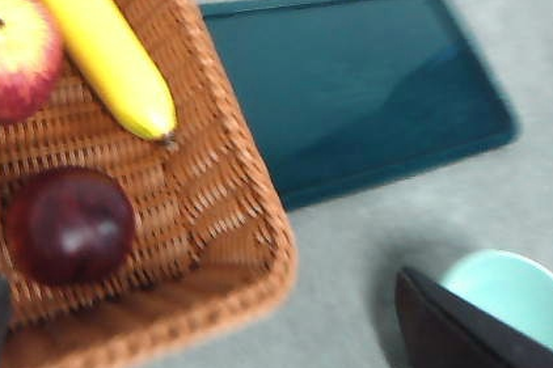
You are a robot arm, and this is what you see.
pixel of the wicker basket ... <237, 173>
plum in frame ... 1
